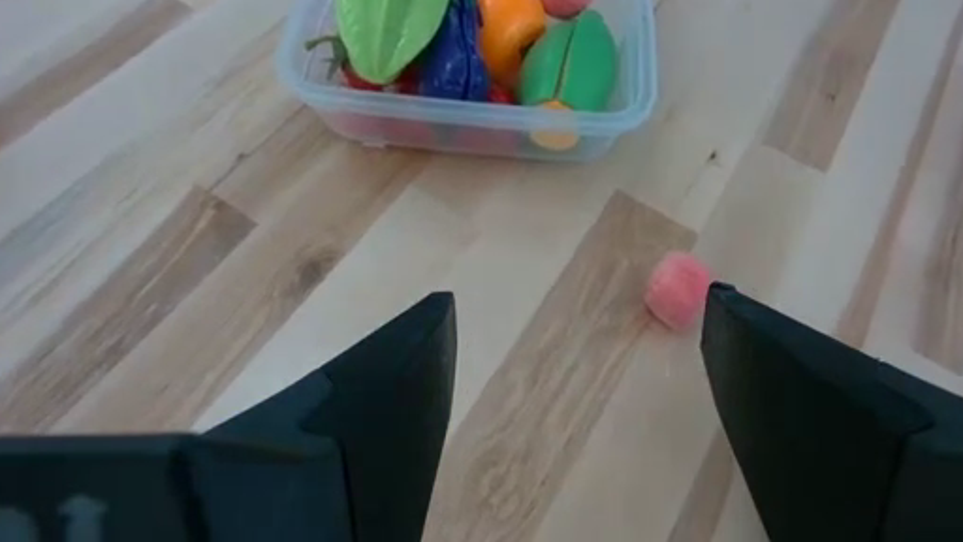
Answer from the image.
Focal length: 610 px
Up or down relative to the camera picture to get the arm pointing at the purple eggplant?
up
lateral delta fingertips to the purple eggplant
(in centimetres) Leave out the unit. Use signs: + is right.
-4.0
At what distance from the camera does the purple eggplant appear in centimetres? Leave out the unit.
26.9
